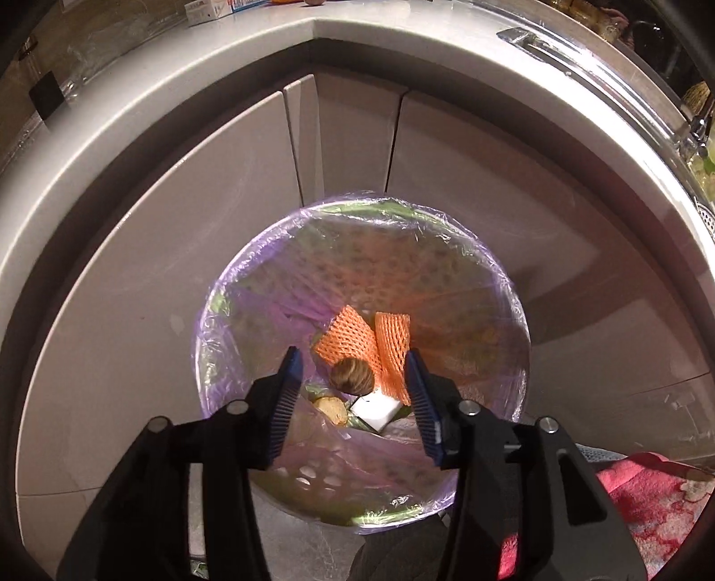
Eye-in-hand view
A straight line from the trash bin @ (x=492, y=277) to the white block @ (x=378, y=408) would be 28.3 centimetres long.
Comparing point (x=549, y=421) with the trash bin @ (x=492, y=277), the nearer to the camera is point (x=549, y=421).
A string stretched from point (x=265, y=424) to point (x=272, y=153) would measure 21.0 centimetres.
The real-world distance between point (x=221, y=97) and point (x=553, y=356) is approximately 41.1 centimetres.
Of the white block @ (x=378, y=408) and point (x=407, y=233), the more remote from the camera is the white block @ (x=378, y=408).
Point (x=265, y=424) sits 7.2 centimetres from the camera.
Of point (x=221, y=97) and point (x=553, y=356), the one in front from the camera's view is point (x=221, y=97).
